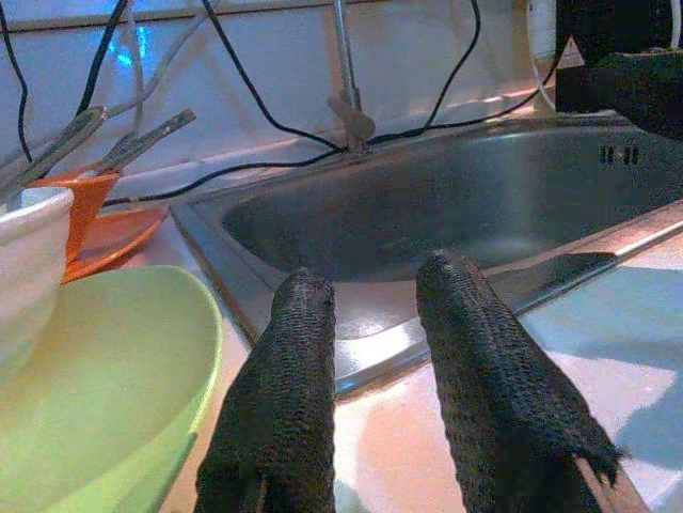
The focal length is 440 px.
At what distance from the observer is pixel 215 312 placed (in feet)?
0.560

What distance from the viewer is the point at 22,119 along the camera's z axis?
0.429m

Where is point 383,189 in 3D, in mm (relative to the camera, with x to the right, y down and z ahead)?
(50, -88, 563)

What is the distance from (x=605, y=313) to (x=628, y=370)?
1.33 inches

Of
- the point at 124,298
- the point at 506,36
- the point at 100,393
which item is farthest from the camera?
the point at 506,36

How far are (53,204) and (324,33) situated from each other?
0.508 meters

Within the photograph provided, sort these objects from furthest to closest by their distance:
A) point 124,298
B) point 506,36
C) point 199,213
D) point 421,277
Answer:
1. point 506,36
2. point 199,213
3. point 124,298
4. point 421,277

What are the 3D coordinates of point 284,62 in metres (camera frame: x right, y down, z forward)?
(-0.077, -0.246, 0.541)

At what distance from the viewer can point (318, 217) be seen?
1.720 feet

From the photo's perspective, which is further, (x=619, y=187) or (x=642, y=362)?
(x=619, y=187)

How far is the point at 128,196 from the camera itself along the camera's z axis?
498mm

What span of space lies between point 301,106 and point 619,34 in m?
0.409

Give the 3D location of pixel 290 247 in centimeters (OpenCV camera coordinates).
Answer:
(-6.4, -1.2, 50.2)

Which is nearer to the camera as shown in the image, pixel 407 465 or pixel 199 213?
pixel 407 465

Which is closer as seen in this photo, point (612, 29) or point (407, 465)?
point (407, 465)

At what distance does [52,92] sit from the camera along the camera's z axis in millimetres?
436

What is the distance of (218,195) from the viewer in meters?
0.481

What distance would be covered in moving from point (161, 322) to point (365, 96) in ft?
1.740

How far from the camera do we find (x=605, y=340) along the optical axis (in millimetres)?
143

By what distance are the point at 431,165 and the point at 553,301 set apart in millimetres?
443

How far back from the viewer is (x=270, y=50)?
20.82 inches

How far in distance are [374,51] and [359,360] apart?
1.888ft

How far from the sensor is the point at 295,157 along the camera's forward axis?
579mm
